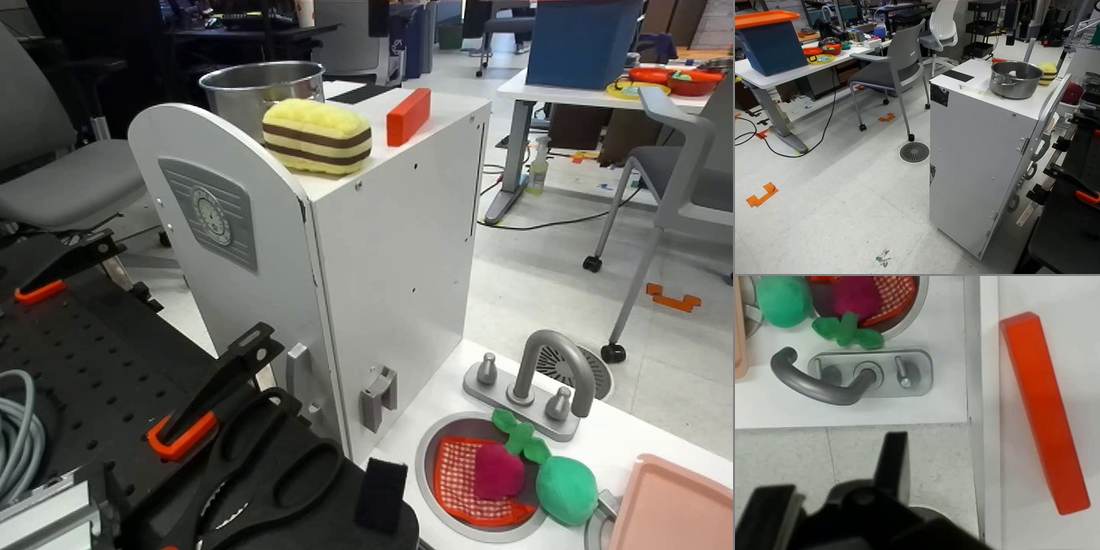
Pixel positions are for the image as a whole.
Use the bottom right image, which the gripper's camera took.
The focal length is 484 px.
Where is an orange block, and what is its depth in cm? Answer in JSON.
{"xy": [1045, 413], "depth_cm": 21.4}
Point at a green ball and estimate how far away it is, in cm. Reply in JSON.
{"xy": [784, 298], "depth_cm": 54.6}
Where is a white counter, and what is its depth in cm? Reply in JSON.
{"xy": [946, 325], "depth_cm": 60.7}
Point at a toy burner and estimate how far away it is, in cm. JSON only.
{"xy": [751, 315], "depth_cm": 58.0}
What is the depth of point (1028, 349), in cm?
20.7
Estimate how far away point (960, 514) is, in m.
1.16
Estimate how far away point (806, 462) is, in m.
1.12
